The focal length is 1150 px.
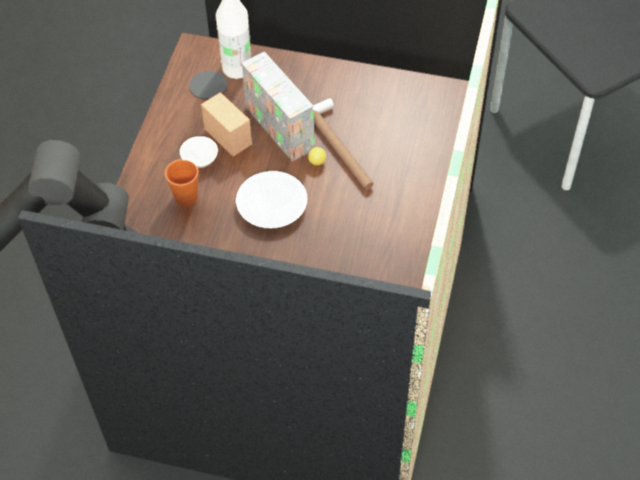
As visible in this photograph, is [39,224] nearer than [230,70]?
Yes

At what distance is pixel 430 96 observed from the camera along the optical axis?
9.511 feet

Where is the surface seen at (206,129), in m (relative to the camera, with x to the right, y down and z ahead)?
(-0.280, -0.272, 2.838)

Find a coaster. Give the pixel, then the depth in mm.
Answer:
[208, 84], 2927 mm

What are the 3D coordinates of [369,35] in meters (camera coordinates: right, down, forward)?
(0.137, -0.566, 3.184)

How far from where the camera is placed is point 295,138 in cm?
272.4

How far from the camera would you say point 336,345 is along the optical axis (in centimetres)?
236.0

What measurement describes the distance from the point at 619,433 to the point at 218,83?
4.735ft

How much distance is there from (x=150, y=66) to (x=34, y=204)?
5.423 ft

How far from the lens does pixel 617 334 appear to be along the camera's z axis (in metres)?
3.336

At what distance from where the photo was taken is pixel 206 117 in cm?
279.1

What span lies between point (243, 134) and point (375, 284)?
755 millimetres

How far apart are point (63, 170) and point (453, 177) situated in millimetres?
797

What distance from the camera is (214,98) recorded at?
278.1 cm

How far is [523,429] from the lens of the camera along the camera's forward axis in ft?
10.397

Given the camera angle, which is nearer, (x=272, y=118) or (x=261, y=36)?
(x=272, y=118)

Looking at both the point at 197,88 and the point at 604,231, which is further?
the point at 604,231

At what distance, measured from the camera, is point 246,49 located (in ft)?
9.445
